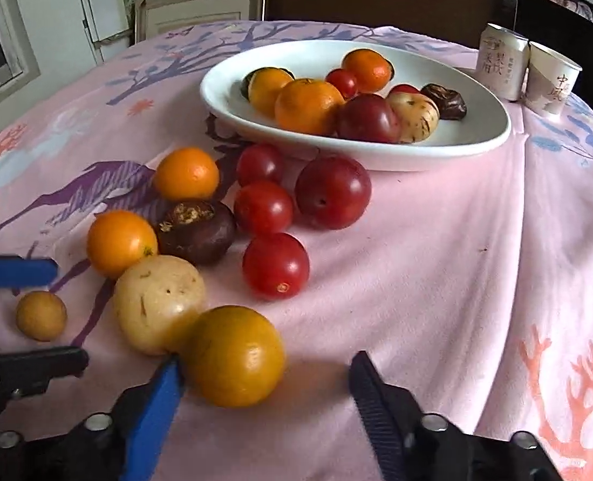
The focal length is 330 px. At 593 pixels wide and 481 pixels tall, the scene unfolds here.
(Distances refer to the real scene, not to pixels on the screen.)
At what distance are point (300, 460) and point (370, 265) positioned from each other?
0.09 m

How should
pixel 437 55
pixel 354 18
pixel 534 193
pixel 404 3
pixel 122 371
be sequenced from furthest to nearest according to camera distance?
pixel 354 18 → pixel 404 3 → pixel 437 55 → pixel 534 193 → pixel 122 371

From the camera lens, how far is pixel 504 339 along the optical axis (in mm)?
125

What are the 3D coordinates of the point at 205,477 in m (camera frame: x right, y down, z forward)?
(-0.030, 0.081, 0.090)

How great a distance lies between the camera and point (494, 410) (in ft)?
0.34

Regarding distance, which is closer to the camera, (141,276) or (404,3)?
(141,276)

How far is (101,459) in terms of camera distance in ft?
0.17

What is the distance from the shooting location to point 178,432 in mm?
102

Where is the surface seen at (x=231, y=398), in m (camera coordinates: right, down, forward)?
(-0.021, 0.052, 0.099)

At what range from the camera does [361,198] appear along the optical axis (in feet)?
0.52

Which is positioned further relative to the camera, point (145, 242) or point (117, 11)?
point (117, 11)

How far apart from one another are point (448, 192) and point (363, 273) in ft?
0.30

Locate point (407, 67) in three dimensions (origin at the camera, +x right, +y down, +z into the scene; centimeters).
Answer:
(12.3, -19.0, 31.4)

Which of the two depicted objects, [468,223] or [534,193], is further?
[534,193]

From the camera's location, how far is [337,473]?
0.09 metres

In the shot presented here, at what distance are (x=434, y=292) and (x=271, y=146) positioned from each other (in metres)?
0.12

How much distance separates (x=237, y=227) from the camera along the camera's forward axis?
173 mm

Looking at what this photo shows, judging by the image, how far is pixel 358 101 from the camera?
183mm

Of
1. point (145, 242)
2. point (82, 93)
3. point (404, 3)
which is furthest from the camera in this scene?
point (404, 3)

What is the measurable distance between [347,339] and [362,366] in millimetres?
27

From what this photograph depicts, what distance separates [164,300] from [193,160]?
0.290 ft

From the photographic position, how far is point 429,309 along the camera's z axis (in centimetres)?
13.9

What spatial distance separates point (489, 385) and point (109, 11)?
67.19 inches
